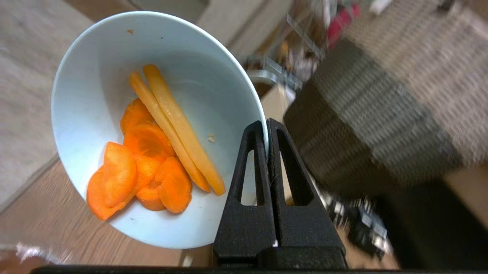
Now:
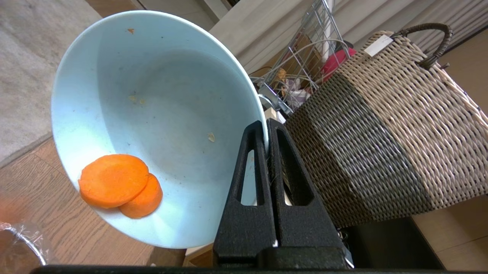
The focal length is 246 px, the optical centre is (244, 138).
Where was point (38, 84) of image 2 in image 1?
[44, 102]
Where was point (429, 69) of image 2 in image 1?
[446, 17]
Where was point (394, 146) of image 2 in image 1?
[413, 108]
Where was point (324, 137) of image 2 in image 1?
[337, 109]
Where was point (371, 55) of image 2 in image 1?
[378, 13]
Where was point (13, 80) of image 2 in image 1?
[20, 101]
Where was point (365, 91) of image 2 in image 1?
[375, 54]
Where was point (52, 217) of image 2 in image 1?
[83, 228]
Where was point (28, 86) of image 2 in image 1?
[35, 105]
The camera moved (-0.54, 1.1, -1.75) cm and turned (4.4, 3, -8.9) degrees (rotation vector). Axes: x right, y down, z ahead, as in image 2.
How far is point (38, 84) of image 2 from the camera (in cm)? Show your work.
In image 1: (44, 102)
Lens distortion: small
Without the rotation = (44, 102) rotated by (-4.4, -3, 8.9) degrees = (32, 88)
Parallax in x = 32 − 38 = -6 px, too small to triangulate
Estimated depth ≈ 78.0 cm
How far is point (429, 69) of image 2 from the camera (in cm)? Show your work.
In image 1: (446, 17)
Lens distortion: small
Without the rotation = (446, 17) rotated by (-4.4, -3, 8.9) degrees = (434, 73)
Parallax in x = 434 − 429 = 5 px, too small to triangulate
Estimated depth ≈ 45.0 cm
